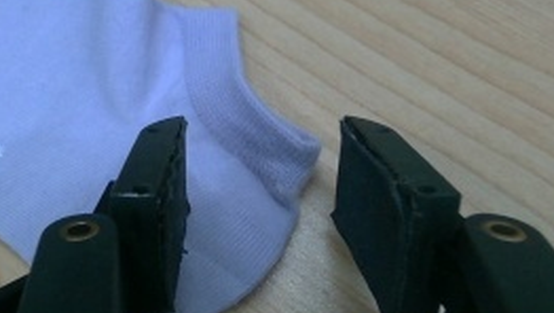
deeper object, the point at (542,182) vs the point at (53,214): The point at (542,182)
nearer to lens (the point at (476,106) / the point at (426,216)): The point at (426,216)
the point at (368,250) depth: 9 cm
the point at (51,185) depth (from camera): 12 cm
camera-to-point at (485,161) distance: 13 cm
Euclidean distance the point at (368,250) to the point at (542,182): 6 cm
estimated 3D distance, the point at (51,185) to the point at (426,216): 9 cm
